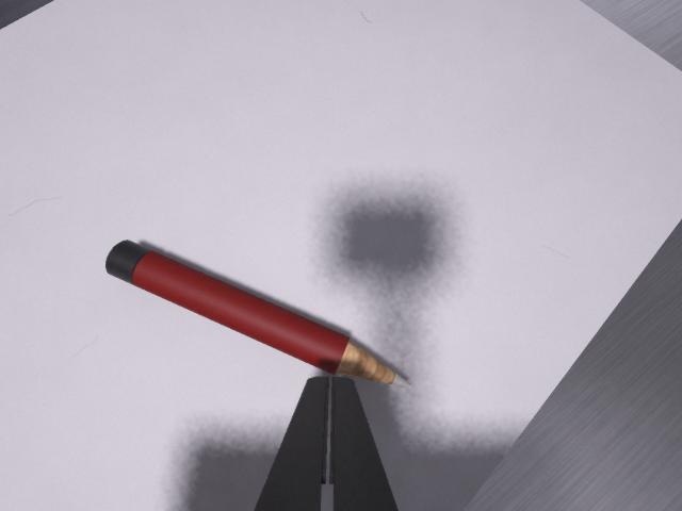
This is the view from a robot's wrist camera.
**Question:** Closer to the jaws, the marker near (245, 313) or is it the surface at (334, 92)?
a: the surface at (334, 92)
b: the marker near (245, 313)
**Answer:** b

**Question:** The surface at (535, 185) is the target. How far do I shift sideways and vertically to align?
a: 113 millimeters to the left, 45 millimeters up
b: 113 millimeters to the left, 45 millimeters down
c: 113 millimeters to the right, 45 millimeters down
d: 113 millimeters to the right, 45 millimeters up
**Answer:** d

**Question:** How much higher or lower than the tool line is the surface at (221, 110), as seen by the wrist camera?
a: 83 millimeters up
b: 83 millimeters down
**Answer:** a

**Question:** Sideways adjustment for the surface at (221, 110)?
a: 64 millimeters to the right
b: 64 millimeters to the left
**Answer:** b

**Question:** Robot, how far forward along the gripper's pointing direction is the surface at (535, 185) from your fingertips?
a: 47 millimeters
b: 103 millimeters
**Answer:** b

